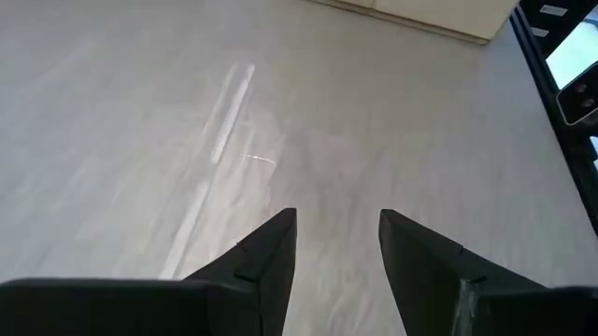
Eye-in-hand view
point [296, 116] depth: 265 millimetres
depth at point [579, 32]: 606 millimetres
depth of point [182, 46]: 299 millimetres
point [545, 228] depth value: 232 millimetres
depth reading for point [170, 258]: 183 millimetres
